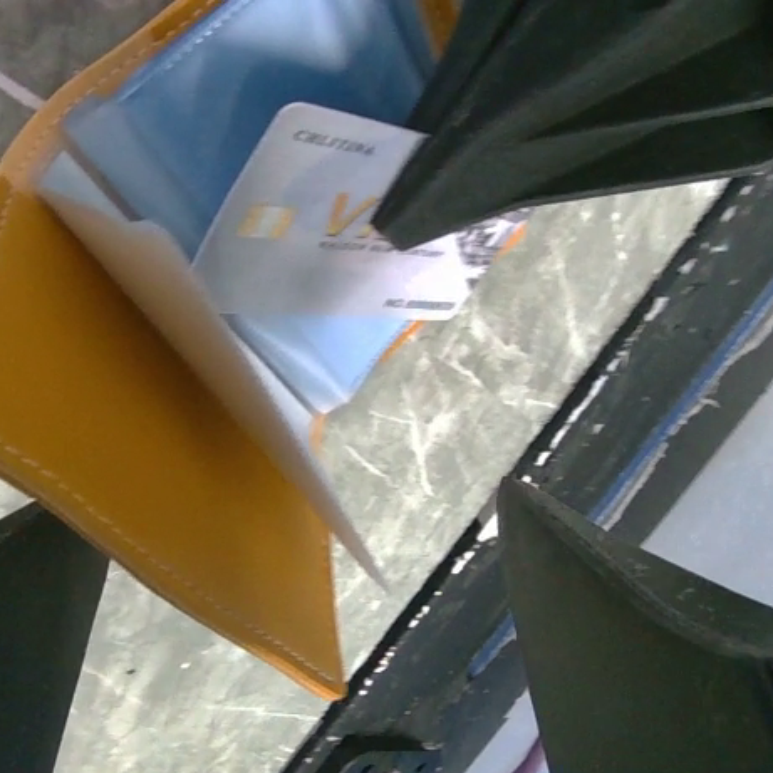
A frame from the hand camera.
Tell me which way, left or right, the TCP should go for the orange card holder at <109, 436>. Tell me briefly. Left.
Guess how far the orange card holder at <109, 436> is from the lens. Round it. Tell me briefly. Looks like 11 centimeters.
